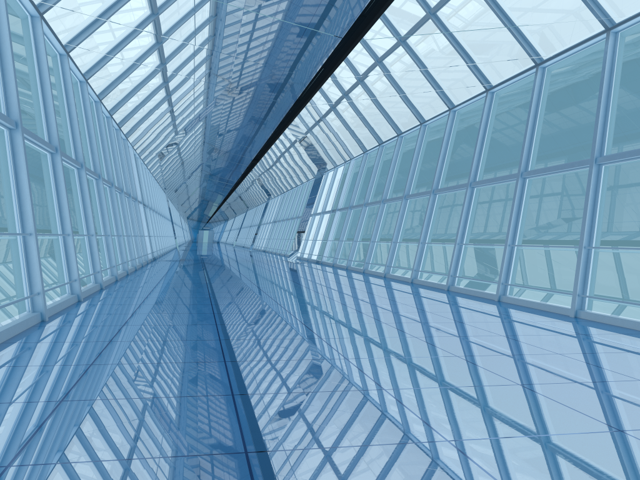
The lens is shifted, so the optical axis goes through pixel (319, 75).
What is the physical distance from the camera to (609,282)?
39.3 m

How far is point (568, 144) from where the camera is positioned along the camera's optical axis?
139ft

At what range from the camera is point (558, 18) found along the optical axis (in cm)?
779

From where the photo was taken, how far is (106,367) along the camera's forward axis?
3.98 meters

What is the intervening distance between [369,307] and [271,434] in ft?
18.2

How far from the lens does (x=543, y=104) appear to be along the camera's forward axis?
141ft

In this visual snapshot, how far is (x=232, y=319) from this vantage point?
649 centimetres

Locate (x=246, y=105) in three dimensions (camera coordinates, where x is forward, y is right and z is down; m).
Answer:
(11.66, -1.62, 0.68)

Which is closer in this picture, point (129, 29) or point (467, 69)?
point (129, 29)

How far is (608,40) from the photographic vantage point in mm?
8890

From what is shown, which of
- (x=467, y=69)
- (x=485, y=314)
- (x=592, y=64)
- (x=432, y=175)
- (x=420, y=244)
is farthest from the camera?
(x=592, y=64)

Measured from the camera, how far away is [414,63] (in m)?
8.95

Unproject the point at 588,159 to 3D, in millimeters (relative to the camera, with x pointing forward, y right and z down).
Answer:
(8373, 4248, 1338)

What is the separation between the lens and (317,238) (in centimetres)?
2308

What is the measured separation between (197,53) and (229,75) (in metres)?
0.95

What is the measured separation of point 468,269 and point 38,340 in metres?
32.1

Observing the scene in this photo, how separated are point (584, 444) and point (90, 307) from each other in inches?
255

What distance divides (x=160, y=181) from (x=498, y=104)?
28.3 meters

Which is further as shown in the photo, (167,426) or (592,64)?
(592,64)

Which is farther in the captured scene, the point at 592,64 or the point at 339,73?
the point at 592,64

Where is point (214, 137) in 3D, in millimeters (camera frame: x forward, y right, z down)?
(15970, -3178, 1874)

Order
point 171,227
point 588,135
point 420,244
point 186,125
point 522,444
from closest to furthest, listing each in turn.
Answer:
point 522,444
point 420,244
point 186,125
point 171,227
point 588,135

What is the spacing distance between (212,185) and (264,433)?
28233 mm
